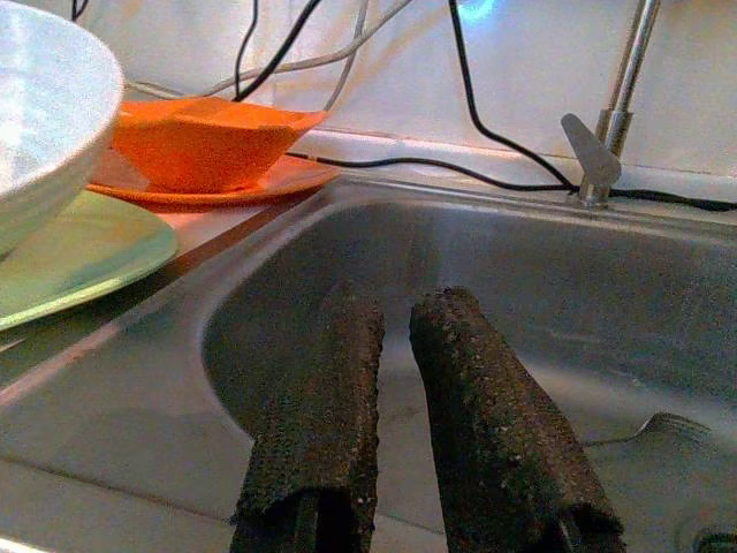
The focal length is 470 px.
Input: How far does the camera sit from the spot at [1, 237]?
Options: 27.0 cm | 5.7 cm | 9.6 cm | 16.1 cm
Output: 16.1 cm
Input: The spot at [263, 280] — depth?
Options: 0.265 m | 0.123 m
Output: 0.265 m
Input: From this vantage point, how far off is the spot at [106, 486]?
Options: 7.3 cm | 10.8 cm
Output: 10.8 cm
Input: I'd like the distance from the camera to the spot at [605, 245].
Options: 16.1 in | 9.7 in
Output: 16.1 in
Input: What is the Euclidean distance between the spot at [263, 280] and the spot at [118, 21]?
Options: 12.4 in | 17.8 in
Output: 17.8 in
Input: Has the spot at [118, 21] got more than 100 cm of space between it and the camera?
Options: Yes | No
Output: No
